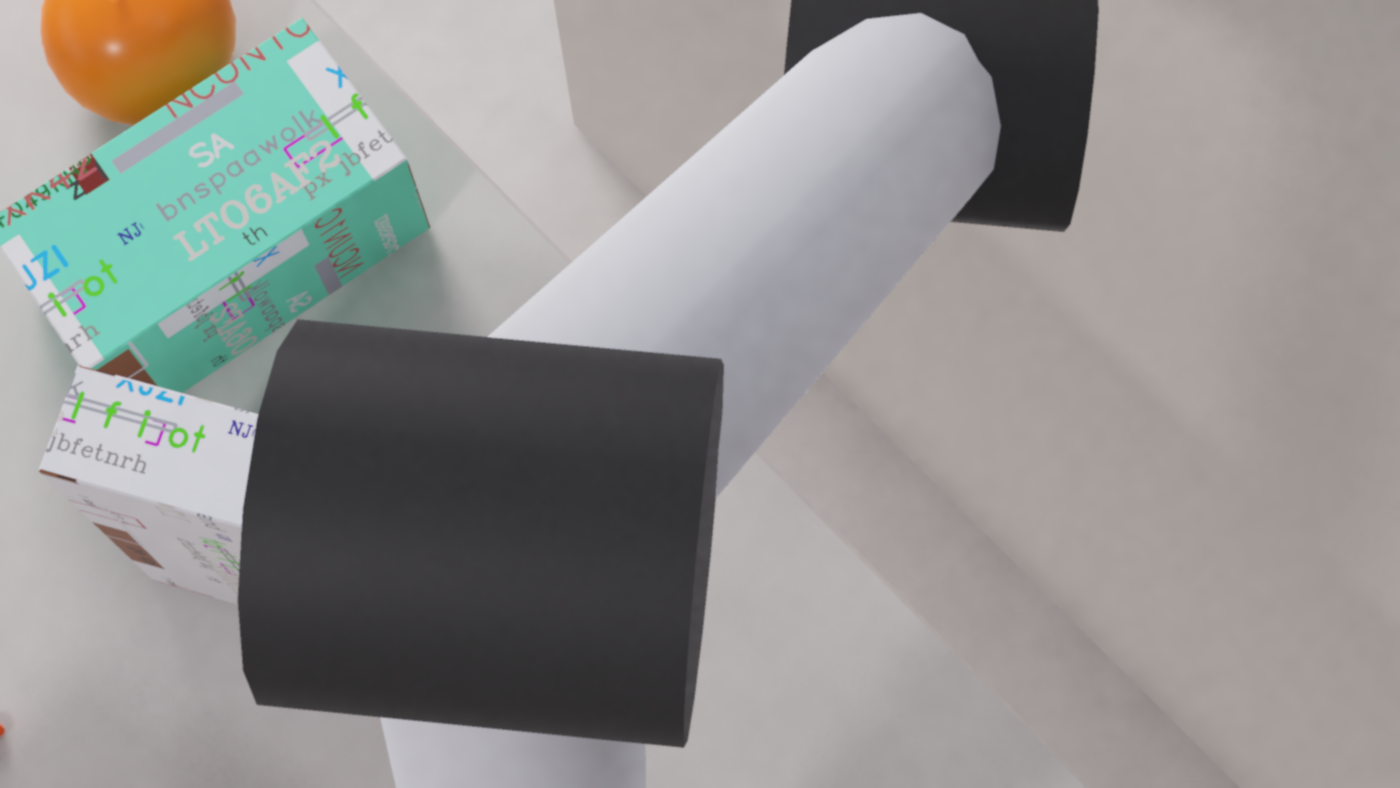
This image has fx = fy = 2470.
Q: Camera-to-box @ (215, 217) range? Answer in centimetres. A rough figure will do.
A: It's roughly 91cm from the lens.
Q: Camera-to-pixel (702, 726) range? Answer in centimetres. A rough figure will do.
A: It's roughly 93cm from the lens.
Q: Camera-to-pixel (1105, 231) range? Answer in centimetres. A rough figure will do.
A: It's roughly 114cm from the lens.
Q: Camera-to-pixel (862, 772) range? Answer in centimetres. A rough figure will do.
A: It's roughly 93cm from the lens.
